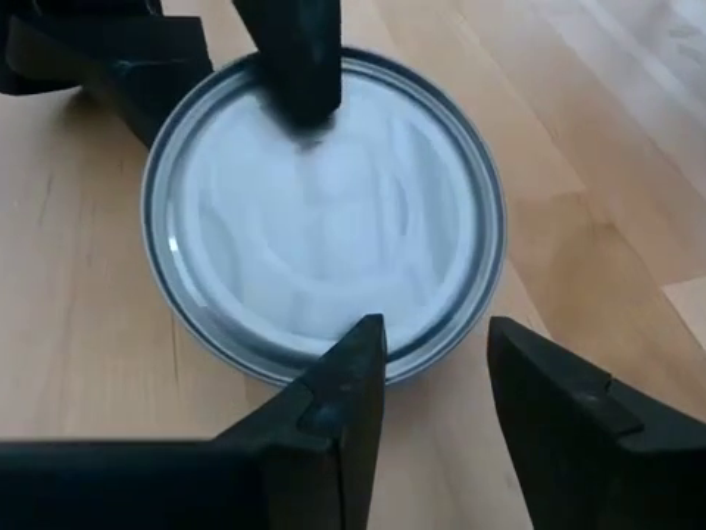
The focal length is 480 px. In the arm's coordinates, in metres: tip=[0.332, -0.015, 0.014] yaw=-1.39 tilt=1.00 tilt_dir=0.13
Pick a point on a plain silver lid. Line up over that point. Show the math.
Plain silver lid: pixel (324, 214)
Going straight down, the gripper lands at: (423, 360)
Offset right in the picture ≈ -0.025 m
Offset up in the picture ≈ 0.033 m
Picture right, in the arm's axes = (cos(yaw), sin(yaw)) = (cos(-1.39), sin(-1.39)) = (0.180, -0.984)
Picture up, in the arm's axes = (-sin(yaw), cos(yaw)) = (0.984, 0.180)
Move = offset right × picture right + offset up × picture up = -0.025 × (0.180, -0.984) + 0.033 × (0.984, 0.180) = (0.028, 0.031) m
Goal = tip + move = (0.332, -0.015) + (0.028, 0.031) = (0.360, 0.016) m
Distance to move = √(0.028² + 0.031²) = 0.042 m
Lined up before the move (within 0.02 m)? 0.042 ≥ 0.02, so no
